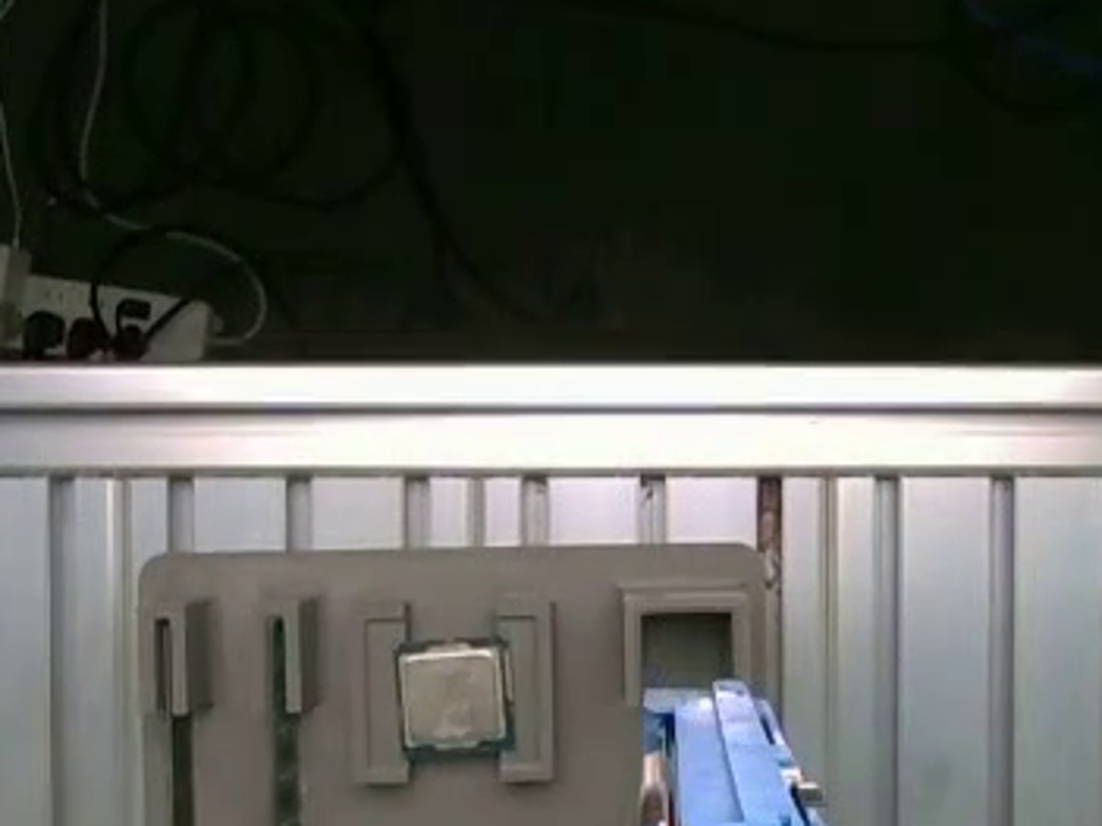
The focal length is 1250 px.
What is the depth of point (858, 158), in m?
1.262
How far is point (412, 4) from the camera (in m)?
1.251
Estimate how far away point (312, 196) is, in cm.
125.3
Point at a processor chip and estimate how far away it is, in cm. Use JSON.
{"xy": [453, 686], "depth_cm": 40.2}
